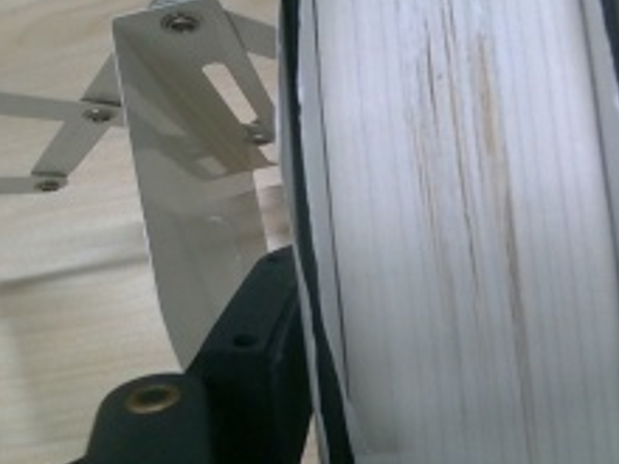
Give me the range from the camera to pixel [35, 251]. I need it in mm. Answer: 303 mm
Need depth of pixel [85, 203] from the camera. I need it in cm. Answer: 31 cm
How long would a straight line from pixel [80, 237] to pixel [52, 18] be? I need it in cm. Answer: 11 cm
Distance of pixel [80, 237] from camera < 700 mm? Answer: yes
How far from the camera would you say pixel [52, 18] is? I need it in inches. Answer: 13 in
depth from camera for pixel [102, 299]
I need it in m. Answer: 0.30 m
